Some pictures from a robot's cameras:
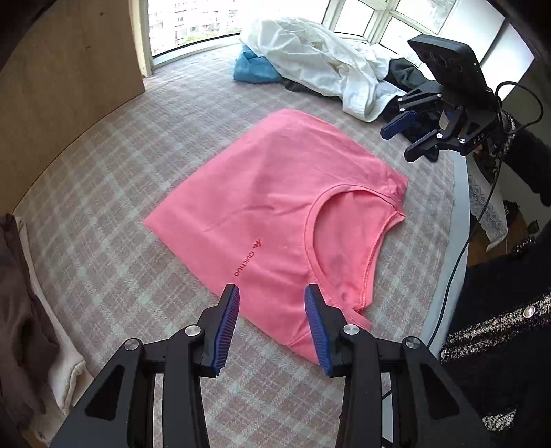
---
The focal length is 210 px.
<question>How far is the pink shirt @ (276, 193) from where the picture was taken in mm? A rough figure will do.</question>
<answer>approximately 251 millimetres</answer>
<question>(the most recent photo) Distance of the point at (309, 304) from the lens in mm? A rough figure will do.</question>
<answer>approximately 108 millimetres</answer>
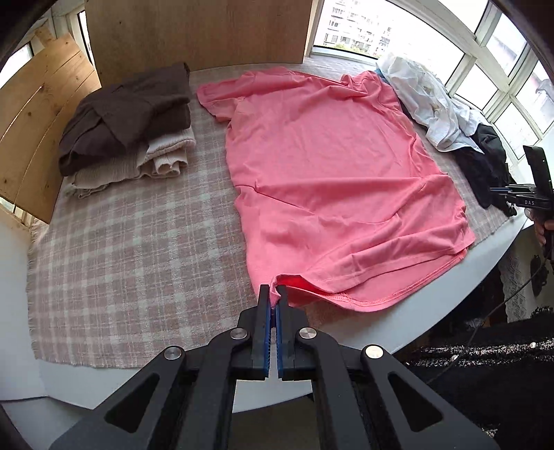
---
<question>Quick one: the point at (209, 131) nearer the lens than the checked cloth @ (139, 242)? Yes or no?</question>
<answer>no</answer>
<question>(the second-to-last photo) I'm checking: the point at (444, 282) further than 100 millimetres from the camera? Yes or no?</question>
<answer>yes</answer>
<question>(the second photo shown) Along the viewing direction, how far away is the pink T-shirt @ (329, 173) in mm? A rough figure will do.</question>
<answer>approximately 290 millimetres</answer>
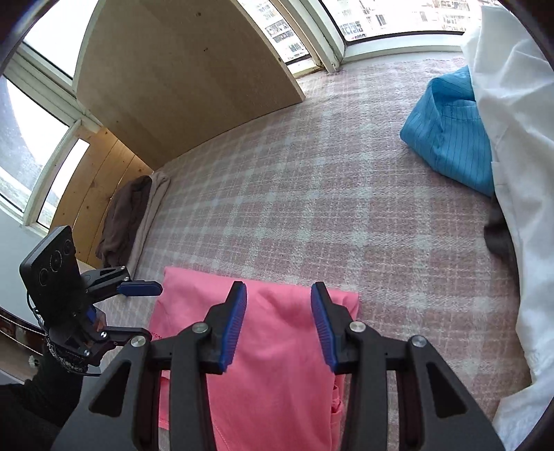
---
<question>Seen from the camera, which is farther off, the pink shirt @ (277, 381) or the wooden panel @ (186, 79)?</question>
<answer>the wooden panel</answer>
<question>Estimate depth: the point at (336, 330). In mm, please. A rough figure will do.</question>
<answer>approximately 78 millimetres</answer>
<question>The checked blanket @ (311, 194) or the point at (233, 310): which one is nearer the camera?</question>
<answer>the point at (233, 310)</answer>
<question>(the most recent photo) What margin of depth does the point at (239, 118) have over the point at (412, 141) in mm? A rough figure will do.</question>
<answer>approximately 198 millimetres</answer>
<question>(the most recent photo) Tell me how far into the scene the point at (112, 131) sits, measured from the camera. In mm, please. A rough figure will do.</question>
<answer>approximately 451 millimetres</answer>
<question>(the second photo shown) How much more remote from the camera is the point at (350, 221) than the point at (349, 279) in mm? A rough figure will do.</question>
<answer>approximately 35 millimetres</answer>
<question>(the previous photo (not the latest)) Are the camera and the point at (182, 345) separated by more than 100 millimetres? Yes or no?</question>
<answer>yes</answer>
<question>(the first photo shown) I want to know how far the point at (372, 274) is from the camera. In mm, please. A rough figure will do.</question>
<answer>approximately 219 millimetres</answer>
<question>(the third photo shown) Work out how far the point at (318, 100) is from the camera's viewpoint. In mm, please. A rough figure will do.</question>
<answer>approximately 269 millimetres</answer>
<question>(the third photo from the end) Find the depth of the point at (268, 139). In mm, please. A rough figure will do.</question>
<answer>approximately 293 millimetres</answer>
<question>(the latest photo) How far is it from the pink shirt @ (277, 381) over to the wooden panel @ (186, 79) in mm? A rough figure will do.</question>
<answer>approximately 430 millimetres</answer>
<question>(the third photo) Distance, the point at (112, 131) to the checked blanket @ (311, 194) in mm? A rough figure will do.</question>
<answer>approximately 648 millimetres</answer>
